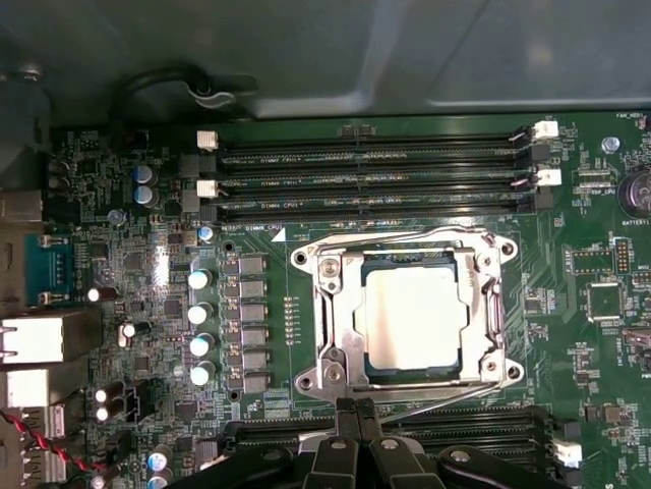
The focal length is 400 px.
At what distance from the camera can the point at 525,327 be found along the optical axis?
0.599ft

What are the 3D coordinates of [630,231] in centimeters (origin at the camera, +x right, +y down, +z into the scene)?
(14.2, -0.9, 18.5)

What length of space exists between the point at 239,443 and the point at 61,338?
0.270ft

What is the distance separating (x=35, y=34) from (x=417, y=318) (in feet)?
0.540

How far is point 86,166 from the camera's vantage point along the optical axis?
0.180 meters

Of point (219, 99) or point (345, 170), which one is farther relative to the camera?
point (345, 170)

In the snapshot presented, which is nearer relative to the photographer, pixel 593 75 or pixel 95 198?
pixel 593 75

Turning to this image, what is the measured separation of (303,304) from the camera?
7.10 inches

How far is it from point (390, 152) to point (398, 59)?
0.048 m

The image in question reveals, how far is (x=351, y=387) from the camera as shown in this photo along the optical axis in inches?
6.77

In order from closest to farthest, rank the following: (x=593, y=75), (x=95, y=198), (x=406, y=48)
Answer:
(x=406, y=48) < (x=593, y=75) < (x=95, y=198)

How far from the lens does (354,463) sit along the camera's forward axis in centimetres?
9.5

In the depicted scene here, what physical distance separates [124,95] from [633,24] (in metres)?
0.167

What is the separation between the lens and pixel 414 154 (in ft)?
0.598

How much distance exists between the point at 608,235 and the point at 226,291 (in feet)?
0.582

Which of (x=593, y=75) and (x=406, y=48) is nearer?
(x=406, y=48)

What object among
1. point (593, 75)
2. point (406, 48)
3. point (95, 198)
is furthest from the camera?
point (95, 198)

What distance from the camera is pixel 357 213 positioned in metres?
0.181

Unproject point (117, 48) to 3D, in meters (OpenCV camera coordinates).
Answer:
(-0.065, -0.064, 0.126)

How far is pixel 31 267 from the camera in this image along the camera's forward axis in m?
0.167

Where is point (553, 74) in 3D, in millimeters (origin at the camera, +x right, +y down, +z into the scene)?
(88, -67, 153)

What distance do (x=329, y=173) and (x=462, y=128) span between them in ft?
0.211

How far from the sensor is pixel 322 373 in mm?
176
